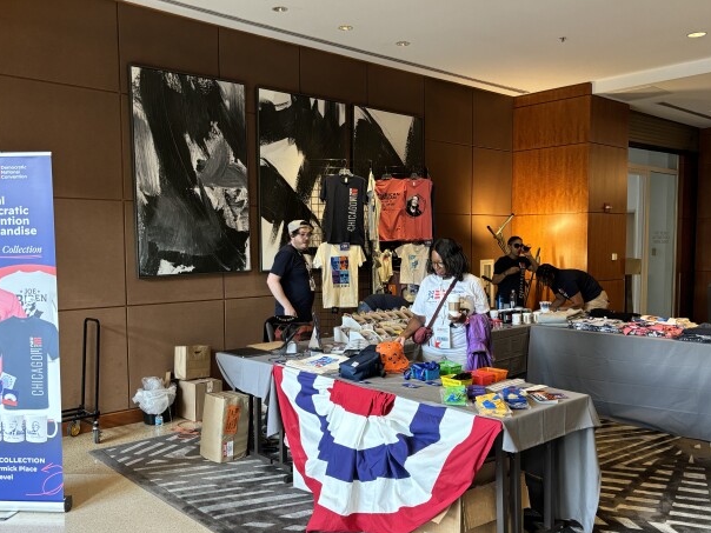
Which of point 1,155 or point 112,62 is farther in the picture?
point 112,62

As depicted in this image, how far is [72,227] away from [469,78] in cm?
491

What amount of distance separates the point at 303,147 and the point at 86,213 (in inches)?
88.3

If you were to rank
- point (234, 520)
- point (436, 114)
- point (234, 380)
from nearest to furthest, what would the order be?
point (234, 520) < point (234, 380) < point (436, 114)

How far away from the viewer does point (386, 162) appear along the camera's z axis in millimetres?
7492

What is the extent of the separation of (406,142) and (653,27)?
9.10 feet

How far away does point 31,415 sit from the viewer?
386cm

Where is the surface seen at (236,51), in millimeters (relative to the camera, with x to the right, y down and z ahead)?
(-1115, -2012, 6318)

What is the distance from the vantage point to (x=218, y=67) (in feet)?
20.3

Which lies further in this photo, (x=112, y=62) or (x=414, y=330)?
(x=112, y=62)

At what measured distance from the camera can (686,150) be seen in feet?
35.8

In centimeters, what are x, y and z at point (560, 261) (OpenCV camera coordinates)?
(267, -6, 859)

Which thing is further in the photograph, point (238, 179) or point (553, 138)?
point (553, 138)

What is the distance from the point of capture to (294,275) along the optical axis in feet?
17.2

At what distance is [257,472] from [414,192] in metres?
3.96

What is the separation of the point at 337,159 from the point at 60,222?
2859 mm

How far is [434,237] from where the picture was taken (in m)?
7.97

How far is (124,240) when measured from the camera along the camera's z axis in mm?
5618

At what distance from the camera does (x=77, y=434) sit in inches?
210

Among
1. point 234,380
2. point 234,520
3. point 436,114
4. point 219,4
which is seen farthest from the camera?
point 436,114

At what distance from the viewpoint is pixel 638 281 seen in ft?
34.1

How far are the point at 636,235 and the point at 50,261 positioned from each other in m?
9.09

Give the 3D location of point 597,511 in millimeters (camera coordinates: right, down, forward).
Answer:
(1343, 1359, 3622)
